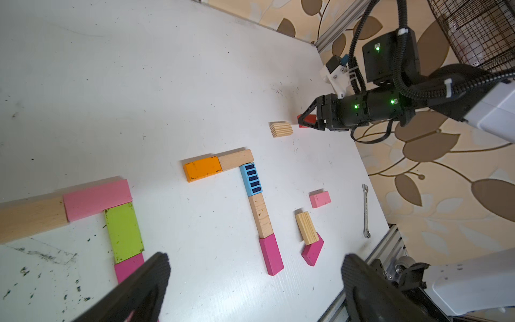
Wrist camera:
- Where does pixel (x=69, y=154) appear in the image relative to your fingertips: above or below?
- In the image, pixel (x=69, y=154) is above the fingertips.
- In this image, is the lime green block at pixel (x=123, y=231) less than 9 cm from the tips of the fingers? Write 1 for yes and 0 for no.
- 0
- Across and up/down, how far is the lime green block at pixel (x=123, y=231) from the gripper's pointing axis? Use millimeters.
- Move the gripper 162 mm left and 82 mm down.
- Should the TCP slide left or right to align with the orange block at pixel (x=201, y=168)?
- Left for the orange block at pixel (x=201, y=168).
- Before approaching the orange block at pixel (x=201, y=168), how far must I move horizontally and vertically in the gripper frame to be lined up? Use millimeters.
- The in-plane displacement from the gripper axis to the orange block at pixel (x=201, y=168) amounts to 91 mm left and 56 mm down.
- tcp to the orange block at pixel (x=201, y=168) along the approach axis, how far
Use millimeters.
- Roughly 196 mm ahead of the tips.
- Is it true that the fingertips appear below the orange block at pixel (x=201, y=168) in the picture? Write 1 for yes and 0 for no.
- 1.
